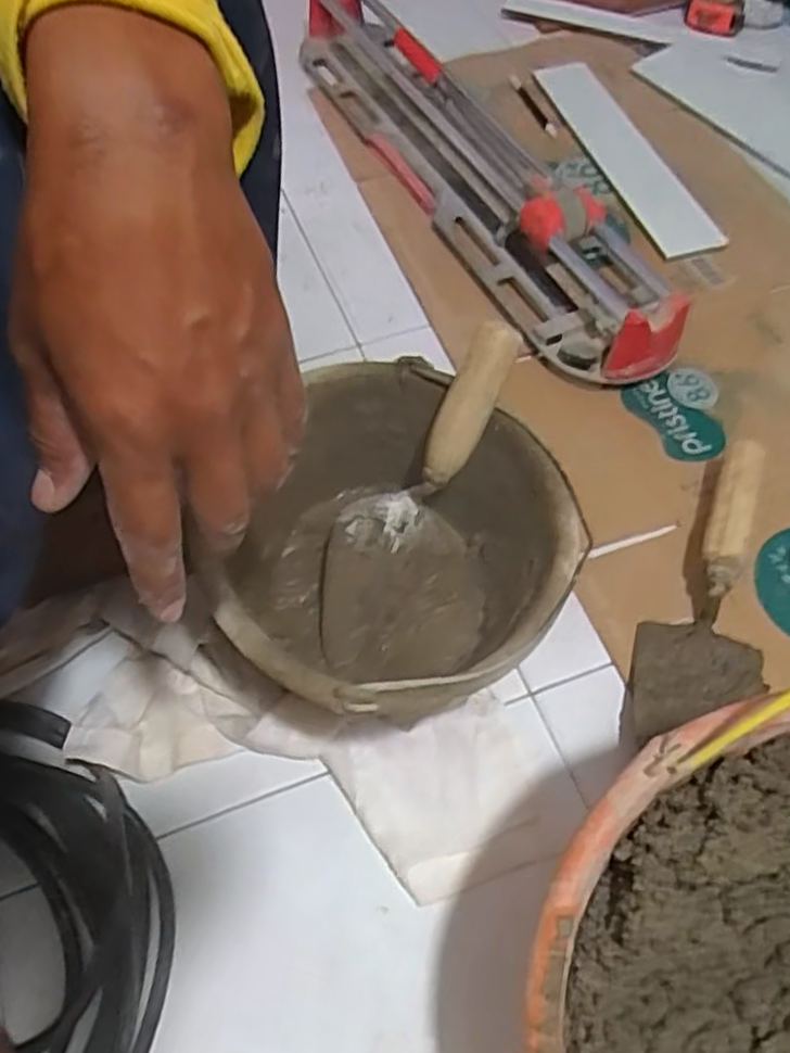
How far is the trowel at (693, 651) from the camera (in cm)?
60.9
